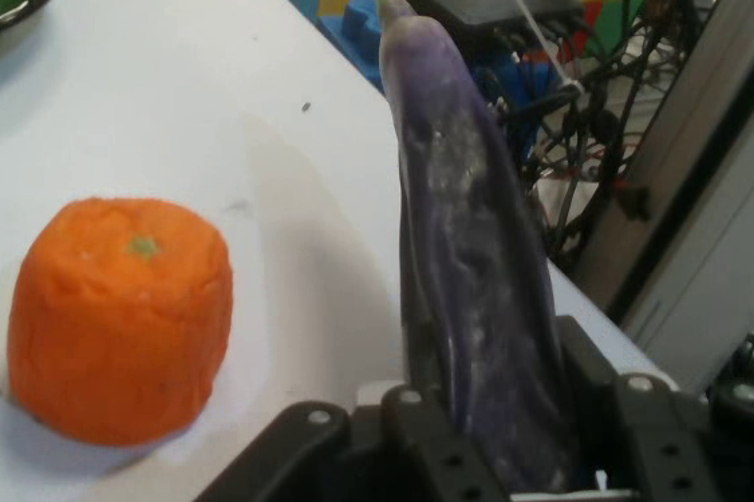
Question: How much jaw opening does the orange fruit require?
Answer: It measures about 0.058 m.

Question: hey which is further back, the orange fruit or the eggplant
Answer: The orange fruit is deeper.

Question: Checking: how far is the eggplant at x=472, y=271 from the orange fruit at x=123, y=316?
Answer: About 0.088 m.

